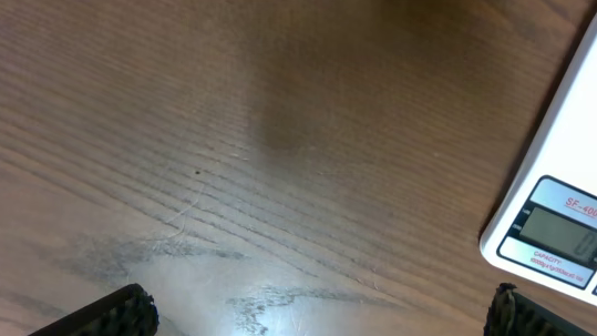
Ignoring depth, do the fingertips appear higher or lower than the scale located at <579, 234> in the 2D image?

lower

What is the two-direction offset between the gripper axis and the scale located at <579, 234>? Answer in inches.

right by 6.0in and down by 1.9in

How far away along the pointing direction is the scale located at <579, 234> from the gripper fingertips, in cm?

10.9cm

